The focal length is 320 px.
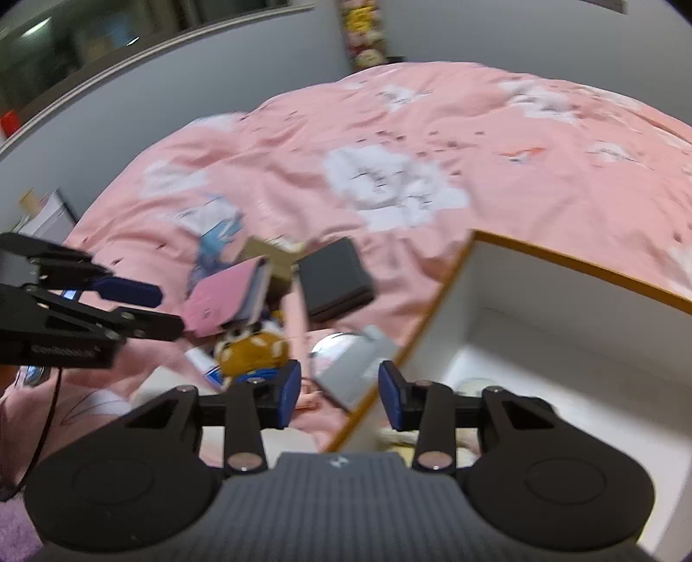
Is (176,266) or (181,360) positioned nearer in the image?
(181,360)

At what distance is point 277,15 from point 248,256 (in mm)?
1830

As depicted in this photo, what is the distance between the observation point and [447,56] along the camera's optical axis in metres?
1.619

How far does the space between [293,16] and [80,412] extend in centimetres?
210.7

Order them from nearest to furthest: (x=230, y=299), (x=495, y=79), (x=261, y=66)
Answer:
1. (x=230, y=299)
2. (x=495, y=79)
3. (x=261, y=66)

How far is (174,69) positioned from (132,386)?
4.907ft

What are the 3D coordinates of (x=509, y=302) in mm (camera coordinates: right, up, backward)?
(165, -11, -287)

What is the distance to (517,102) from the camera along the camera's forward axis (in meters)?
0.614

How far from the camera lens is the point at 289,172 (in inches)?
19.73

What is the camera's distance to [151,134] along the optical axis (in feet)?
3.793

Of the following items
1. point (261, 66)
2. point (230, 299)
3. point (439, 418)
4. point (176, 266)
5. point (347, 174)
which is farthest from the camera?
point (261, 66)

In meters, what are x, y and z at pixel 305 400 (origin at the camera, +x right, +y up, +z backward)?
(-0.032, -0.101, -0.290)

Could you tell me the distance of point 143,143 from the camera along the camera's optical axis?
114.7 cm

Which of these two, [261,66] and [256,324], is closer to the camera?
[256,324]

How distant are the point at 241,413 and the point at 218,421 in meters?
0.016

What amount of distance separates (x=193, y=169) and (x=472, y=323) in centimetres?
51.2

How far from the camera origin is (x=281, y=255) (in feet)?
1.210

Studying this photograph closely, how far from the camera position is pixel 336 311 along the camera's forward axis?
0.357m

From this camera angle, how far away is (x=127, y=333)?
0.155m

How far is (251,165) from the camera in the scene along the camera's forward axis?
53.4 cm

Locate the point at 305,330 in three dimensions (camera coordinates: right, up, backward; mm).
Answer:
(-37, -41, -343)

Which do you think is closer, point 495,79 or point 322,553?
point 322,553

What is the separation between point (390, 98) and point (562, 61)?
1499 mm
